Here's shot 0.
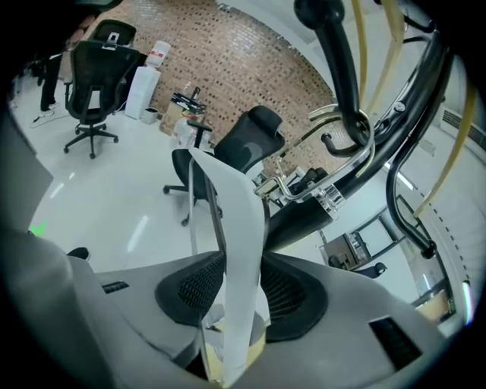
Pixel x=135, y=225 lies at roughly 1.14 m from the camera.
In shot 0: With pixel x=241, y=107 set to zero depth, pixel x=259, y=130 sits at -1.31 m.
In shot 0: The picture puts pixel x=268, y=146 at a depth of 1.42 m.
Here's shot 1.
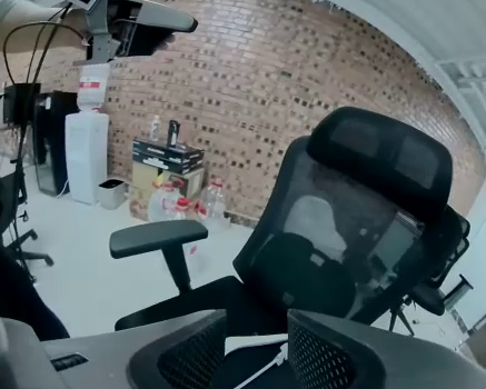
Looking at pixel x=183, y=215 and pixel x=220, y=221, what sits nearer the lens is pixel x=183, y=215.
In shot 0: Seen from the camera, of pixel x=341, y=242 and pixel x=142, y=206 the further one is pixel x=341, y=242.
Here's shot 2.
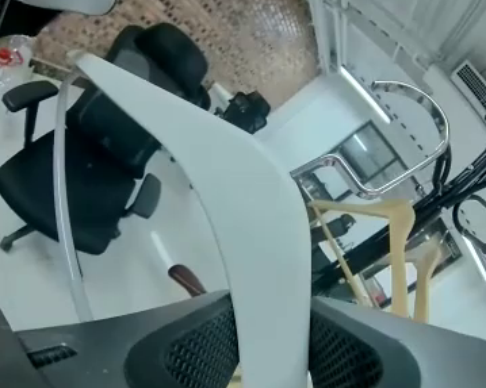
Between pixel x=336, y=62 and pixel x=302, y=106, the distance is 1.68 m.
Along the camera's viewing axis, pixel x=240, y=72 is 4.17 m out.
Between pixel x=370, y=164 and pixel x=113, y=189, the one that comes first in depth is pixel x=113, y=189.
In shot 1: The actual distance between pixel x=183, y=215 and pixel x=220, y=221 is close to 1.12 m.
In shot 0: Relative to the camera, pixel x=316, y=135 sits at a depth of 3.23 m.
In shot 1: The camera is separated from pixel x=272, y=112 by 2.28 m.
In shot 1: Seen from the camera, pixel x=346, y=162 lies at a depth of 0.56 m.
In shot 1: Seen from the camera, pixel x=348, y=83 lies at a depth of 2.03 m.
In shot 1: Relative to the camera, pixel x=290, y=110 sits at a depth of 2.24 m.
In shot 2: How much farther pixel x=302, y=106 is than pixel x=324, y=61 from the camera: 1.06 m.
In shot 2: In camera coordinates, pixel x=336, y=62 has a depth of 5.15 m.
